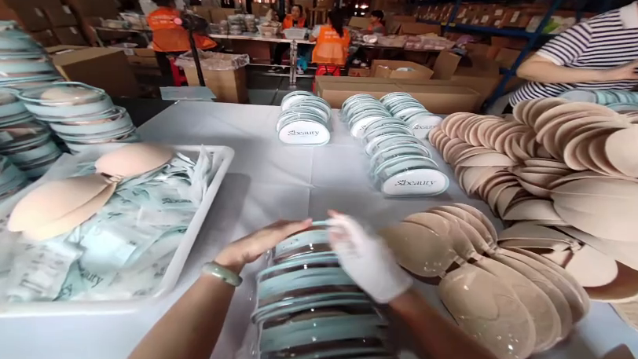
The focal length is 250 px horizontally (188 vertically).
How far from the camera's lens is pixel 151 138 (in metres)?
0.794

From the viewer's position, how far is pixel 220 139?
0.828 meters

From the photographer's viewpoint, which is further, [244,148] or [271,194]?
[244,148]

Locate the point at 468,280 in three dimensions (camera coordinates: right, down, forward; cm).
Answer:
(24.0, 21.0, 44.5)

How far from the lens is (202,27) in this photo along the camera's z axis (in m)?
1.769

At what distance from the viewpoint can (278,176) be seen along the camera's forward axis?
0.685 m

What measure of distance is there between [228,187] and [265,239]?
0.296 metres

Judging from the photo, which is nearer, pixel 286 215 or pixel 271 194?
pixel 286 215

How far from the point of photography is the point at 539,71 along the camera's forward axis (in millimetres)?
842

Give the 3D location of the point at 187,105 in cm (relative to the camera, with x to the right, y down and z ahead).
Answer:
(-59.4, -43.9, 107.1)

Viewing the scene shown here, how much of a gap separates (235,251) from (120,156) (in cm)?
34.7

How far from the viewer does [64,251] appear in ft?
1.348

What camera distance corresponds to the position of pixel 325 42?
267.7cm

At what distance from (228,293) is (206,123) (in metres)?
0.800

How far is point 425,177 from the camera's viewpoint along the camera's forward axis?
0.606 meters

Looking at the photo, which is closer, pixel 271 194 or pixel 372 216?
pixel 372 216

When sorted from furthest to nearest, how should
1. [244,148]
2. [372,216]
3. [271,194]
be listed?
[244,148]
[271,194]
[372,216]

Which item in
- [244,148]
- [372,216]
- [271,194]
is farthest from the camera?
[244,148]

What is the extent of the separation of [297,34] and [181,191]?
3.609 metres

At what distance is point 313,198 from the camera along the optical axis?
629mm

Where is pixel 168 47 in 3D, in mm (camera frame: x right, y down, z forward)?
(-1301, -1489, 1917)

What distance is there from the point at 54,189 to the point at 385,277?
0.501m

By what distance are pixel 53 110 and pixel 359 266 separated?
71.2 cm
